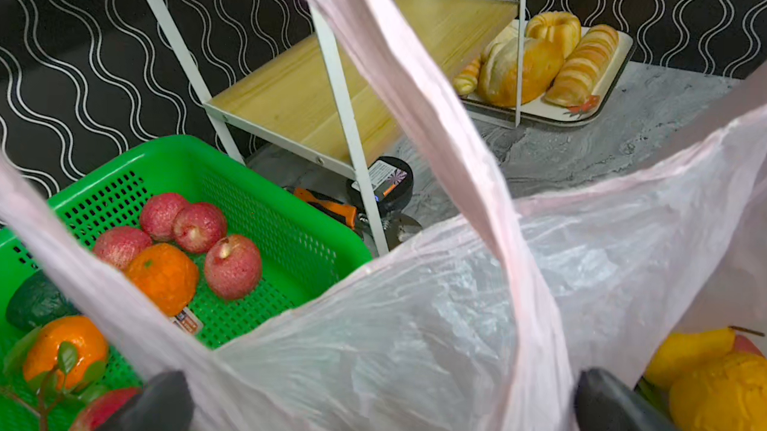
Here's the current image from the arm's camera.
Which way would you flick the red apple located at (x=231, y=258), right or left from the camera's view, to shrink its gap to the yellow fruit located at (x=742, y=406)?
right
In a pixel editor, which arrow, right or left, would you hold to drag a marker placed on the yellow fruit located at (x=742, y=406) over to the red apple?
left
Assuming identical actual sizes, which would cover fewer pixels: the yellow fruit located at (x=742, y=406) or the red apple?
the red apple
